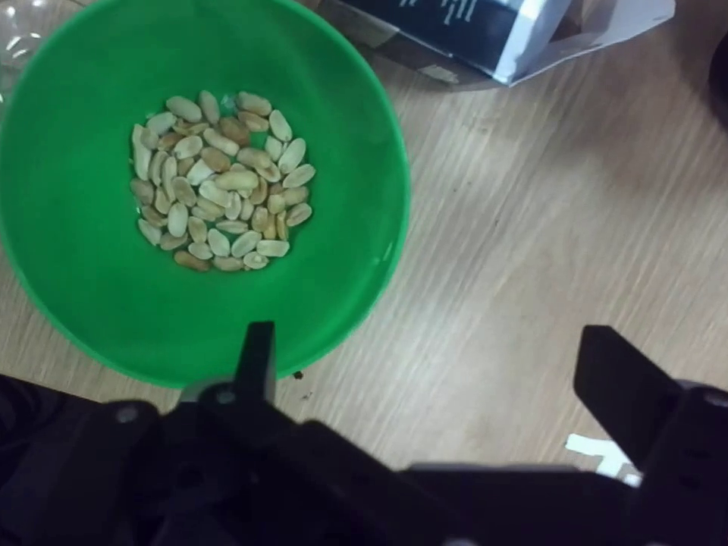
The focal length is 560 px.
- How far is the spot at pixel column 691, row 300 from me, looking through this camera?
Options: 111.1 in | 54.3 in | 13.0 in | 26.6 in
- 13.0 in
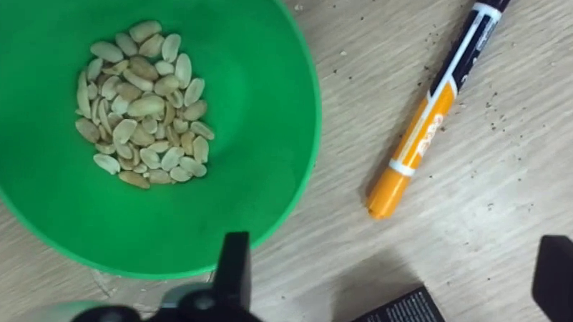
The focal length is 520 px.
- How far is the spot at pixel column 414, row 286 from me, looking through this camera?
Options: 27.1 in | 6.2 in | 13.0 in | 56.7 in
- 13.0 in
